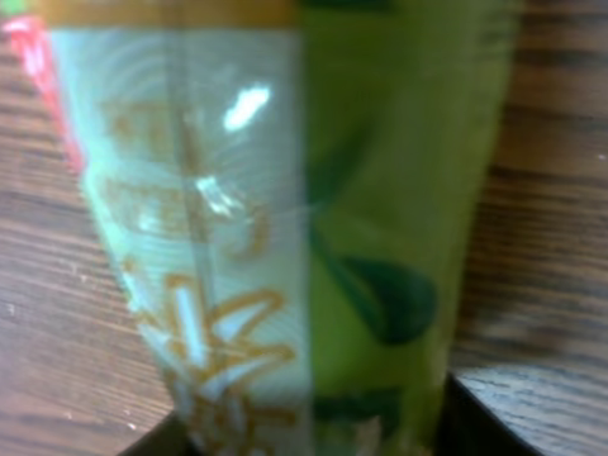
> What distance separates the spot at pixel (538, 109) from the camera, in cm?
About 6.7 cm from the camera.
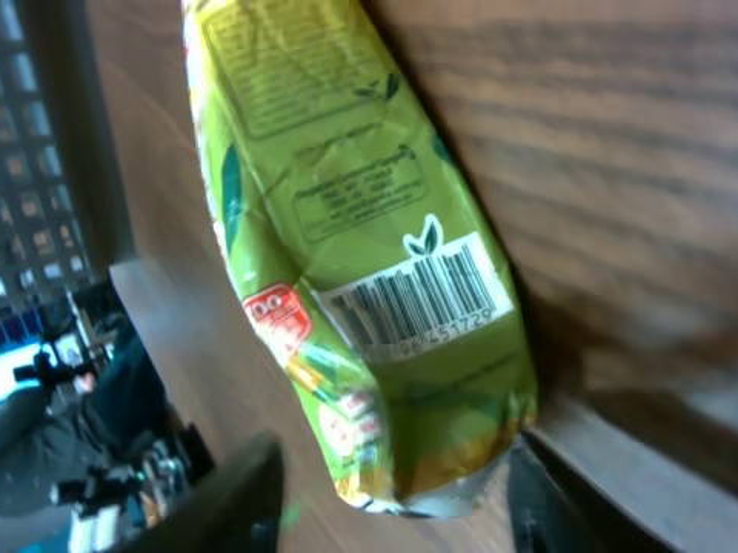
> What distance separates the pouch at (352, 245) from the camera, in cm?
About 10.1 cm from the camera.
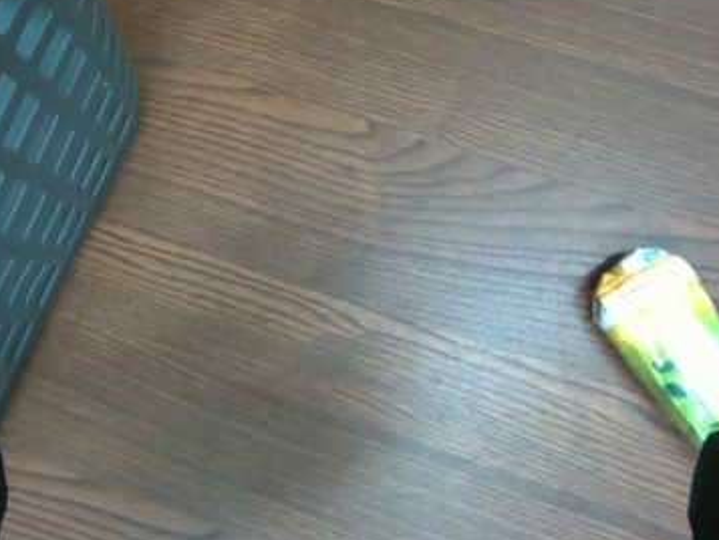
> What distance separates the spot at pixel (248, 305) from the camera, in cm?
About 43.7 cm from the camera.
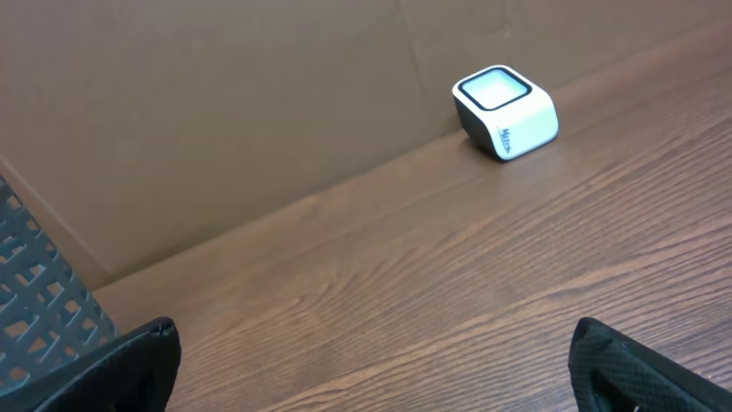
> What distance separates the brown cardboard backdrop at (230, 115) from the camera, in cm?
About 58.4 cm from the camera.
